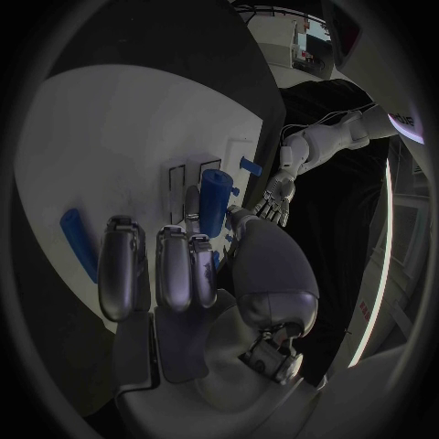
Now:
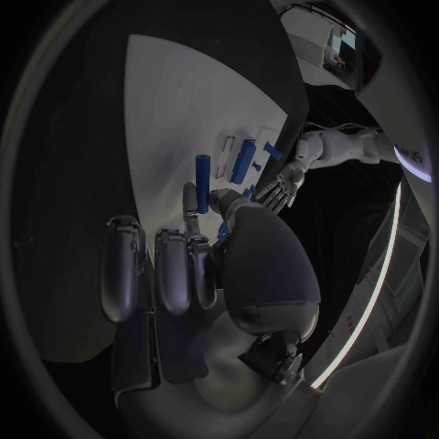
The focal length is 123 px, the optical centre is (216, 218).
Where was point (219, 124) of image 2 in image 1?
[158, 151]
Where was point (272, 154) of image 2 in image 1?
[251, 170]
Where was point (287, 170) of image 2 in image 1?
[274, 184]
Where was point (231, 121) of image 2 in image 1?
[178, 141]
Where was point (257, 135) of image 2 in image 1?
[226, 152]
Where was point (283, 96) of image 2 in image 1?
[254, 98]
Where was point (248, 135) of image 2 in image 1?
[212, 155]
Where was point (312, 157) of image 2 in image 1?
[299, 162]
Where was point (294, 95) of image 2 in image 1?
[266, 97]
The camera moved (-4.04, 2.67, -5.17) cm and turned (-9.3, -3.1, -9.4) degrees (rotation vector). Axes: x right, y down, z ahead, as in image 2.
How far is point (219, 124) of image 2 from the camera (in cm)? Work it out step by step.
In image 1: (158, 151)
Lens distortion: too large to triangulate
Depth by eye: about 13.8 cm
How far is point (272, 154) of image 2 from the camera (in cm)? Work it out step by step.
In image 1: (251, 170)
Lens distortion: too large to triangulate
Depth by eye: about 25.8 cm
